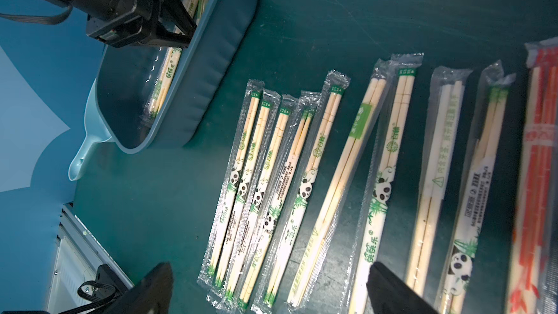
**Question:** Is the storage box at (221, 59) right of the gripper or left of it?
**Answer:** left

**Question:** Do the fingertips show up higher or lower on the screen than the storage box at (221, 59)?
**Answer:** lower

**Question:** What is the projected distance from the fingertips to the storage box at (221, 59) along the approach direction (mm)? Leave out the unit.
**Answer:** 202

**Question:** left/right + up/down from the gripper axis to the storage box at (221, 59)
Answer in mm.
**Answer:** left: 51; up: 74

